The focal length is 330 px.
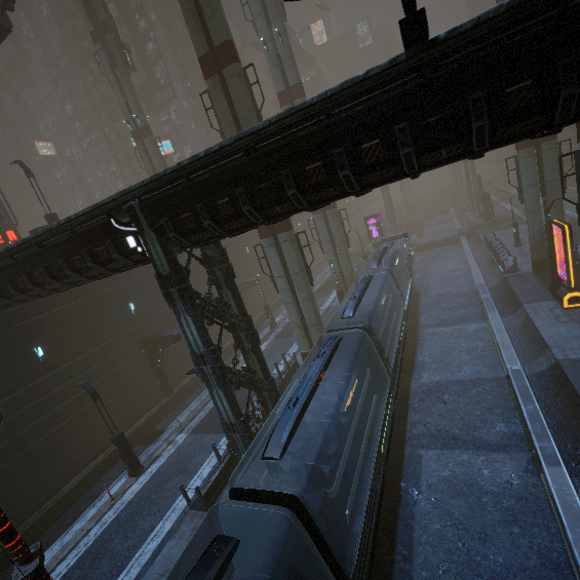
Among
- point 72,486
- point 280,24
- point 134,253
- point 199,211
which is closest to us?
point 199,211

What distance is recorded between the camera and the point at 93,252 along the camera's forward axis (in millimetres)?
11389

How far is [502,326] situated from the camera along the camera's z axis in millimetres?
19934

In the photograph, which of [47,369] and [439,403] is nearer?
[439,403]

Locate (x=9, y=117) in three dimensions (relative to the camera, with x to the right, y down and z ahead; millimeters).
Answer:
(-54883, -33715, 65739)

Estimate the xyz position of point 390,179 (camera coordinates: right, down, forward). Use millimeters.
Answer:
(2371, -2601, 7761)

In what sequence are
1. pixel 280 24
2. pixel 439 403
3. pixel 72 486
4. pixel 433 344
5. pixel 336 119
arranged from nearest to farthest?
pixel 336 119 → pixel 439 403 → pixel 72 486 → pixel 433 344 → pixel 280 24

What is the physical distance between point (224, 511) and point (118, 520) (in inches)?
419

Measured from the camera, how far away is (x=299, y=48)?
6652cm

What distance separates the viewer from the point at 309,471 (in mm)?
8473

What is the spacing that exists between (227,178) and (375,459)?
9793 mm

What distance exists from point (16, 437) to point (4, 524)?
524 inches

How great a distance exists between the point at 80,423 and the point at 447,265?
36533 mm

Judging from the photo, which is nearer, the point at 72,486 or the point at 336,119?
the point at 336,119

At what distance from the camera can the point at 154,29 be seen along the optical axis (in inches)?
1929

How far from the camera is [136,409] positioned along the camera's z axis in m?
23.0

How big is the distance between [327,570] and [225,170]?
9316 millimetres

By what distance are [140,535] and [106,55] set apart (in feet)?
123

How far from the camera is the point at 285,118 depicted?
6.97m

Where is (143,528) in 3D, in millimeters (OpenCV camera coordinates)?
(-6104, 9925, 13533)

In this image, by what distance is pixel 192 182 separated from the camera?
872 centimetres

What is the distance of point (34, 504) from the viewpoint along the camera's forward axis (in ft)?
55.8

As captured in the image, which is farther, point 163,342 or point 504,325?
point 163,342
